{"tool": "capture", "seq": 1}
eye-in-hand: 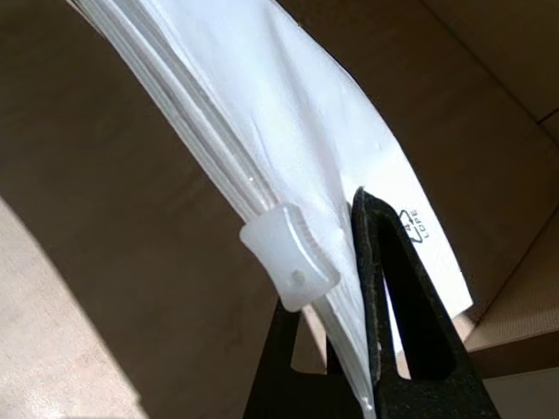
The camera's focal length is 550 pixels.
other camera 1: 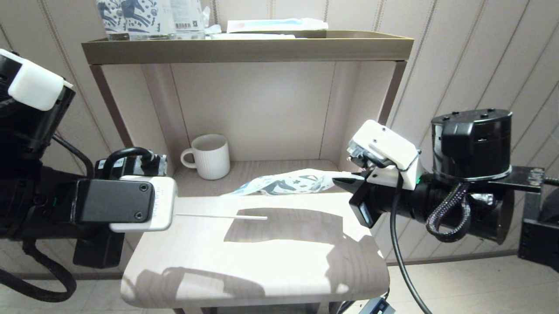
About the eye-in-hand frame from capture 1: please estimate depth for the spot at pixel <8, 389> 20.3 centimetres.
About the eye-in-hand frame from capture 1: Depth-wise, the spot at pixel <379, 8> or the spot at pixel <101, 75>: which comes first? The spot at pixel <101, 75>.
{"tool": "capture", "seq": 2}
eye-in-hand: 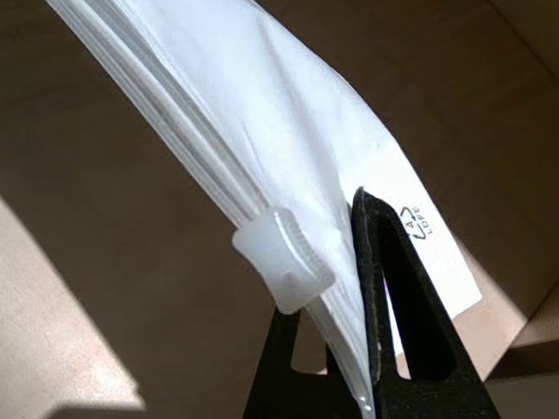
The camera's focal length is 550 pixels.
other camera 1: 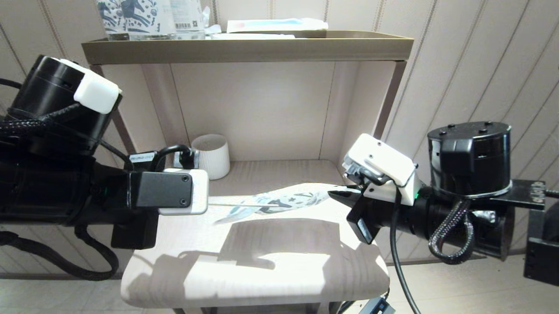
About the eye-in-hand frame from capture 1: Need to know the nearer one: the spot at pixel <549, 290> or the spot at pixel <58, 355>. The spot at pixel <58, 355>.
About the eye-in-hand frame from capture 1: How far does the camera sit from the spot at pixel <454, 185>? 31.0 centimetres.
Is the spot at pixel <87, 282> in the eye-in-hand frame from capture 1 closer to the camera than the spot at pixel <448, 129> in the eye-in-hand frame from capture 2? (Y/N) Y.
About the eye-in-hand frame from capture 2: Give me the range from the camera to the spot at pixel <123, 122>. 24.3 centimetres.
